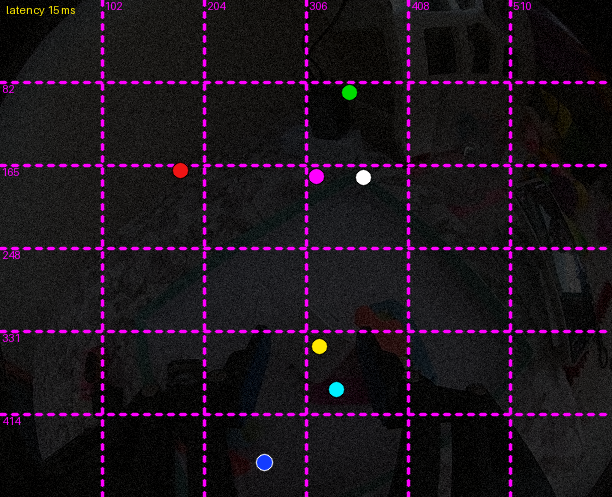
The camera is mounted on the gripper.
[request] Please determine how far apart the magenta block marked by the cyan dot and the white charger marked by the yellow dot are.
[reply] 3.7 cm
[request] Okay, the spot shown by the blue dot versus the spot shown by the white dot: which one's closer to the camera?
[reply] the spot shown by the blue dot
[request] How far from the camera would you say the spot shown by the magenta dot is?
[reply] 27.8 cm
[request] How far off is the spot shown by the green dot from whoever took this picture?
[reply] 38.8 cm
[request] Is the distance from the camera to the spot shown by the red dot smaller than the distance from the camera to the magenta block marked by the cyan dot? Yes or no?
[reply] no
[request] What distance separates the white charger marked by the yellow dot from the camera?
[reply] 13.9 cm
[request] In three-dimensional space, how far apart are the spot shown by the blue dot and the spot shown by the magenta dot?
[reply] 30.6 cm
